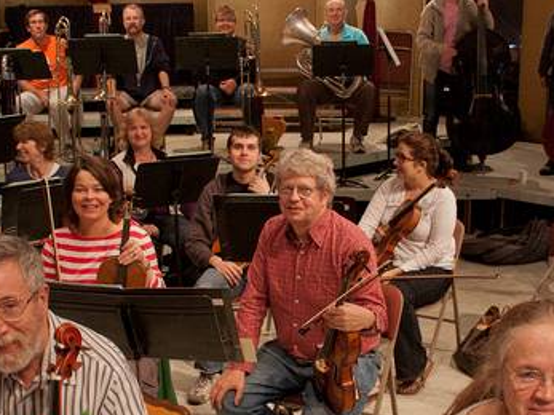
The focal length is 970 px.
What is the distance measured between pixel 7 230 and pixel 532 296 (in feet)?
10.4

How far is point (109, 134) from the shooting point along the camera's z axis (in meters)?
8.21

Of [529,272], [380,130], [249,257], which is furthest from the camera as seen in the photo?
[380,130]

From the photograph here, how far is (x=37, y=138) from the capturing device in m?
5.32

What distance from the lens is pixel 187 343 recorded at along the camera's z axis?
3105mm

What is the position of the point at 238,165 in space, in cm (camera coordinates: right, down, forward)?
(-19, -21, 496)

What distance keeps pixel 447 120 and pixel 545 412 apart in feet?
20.2

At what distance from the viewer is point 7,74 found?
771cm

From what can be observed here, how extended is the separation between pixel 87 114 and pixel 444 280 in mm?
5667

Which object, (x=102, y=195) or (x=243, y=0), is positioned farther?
(x=243, y=0)

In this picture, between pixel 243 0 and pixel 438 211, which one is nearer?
pixel 438 211

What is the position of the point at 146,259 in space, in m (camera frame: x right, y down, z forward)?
(-0.50, 0.20, 3.71)

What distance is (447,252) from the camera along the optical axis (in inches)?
182

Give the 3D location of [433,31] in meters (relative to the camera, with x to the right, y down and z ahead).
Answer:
(1.28, -1.44, 7.96)

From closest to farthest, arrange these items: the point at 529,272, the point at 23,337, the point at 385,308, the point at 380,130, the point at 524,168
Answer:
1. the point at 23,337
2. the point at 385,308
3. the point at 529,272
4. the point at 524,168
5. the point at 380,130

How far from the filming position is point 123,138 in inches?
236

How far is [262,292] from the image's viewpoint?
3.65m

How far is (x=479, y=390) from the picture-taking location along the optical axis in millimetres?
2130

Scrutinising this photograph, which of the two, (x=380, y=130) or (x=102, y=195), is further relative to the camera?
(x=380, y=130)

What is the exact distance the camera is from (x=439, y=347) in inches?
207

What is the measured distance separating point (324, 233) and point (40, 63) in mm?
4736

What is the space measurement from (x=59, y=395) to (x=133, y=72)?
5539 mm

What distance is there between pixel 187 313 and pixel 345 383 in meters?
0.64
